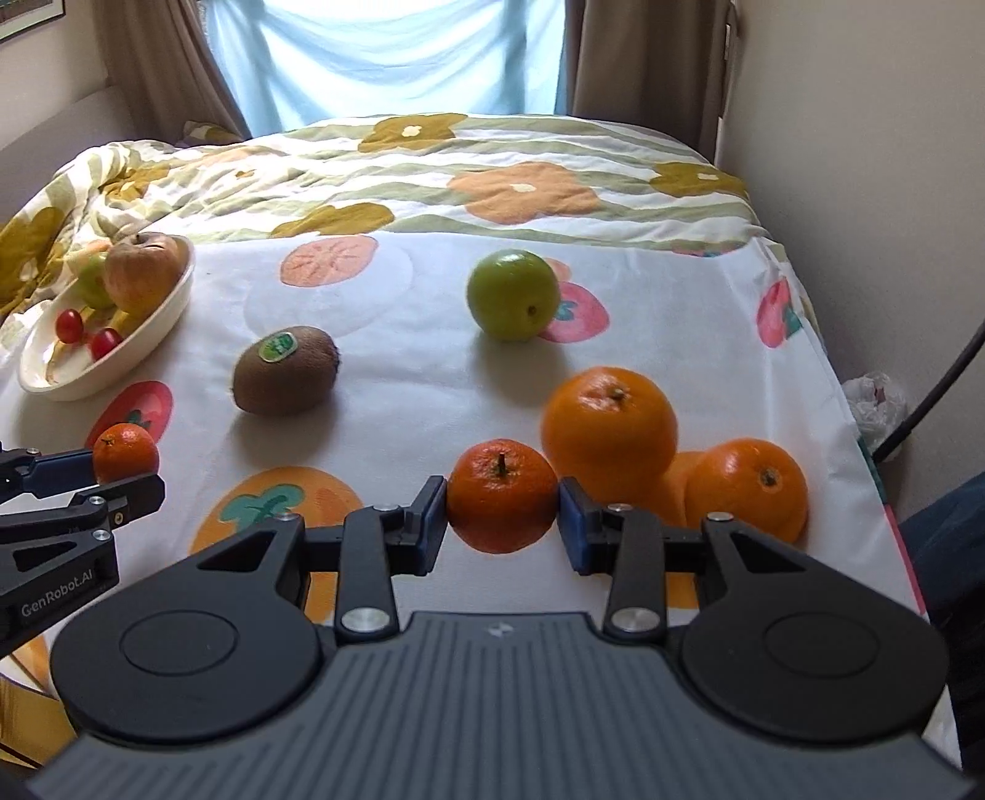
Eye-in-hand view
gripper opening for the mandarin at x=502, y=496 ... 3 centimeters
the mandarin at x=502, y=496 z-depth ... 12 centimeters
